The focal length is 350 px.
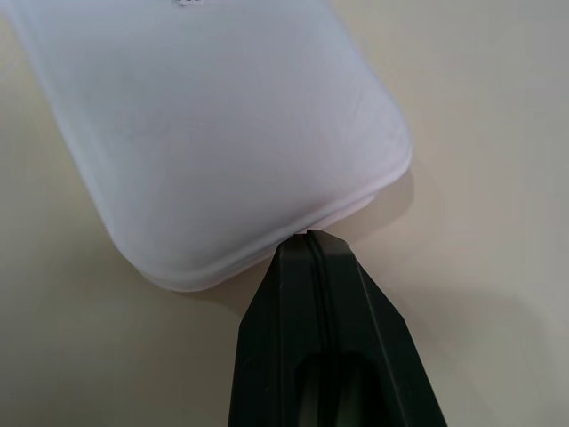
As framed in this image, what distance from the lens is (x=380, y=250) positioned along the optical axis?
10.4 centimetres

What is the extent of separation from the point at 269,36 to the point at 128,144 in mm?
50

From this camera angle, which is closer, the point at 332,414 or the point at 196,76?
the point at 332,414

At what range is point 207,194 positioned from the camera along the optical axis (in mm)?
82

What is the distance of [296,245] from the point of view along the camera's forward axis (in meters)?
0.072

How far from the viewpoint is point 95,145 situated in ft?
0.284

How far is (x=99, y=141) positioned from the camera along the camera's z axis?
0.285 ft

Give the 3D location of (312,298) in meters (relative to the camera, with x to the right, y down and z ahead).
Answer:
(0.006, 0.016, 0.064)

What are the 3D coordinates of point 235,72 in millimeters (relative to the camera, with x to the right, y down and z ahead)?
(-12, -38, 94)

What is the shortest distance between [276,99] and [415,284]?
0.067 metres

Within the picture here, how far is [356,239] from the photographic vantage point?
0.103 meters

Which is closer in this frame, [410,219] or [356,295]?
[356,295]

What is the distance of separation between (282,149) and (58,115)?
0.058 metres

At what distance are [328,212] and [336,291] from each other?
0.026 metres

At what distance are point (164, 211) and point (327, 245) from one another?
3.8 cm

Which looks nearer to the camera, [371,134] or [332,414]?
[332,414]

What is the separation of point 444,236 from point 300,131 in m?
0.058

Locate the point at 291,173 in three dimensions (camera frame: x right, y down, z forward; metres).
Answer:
(0.003, -0.010, 0.086)

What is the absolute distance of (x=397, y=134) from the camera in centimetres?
9.5

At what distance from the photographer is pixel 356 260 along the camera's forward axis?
0.073 meters

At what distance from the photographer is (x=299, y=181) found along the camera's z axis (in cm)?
8.5
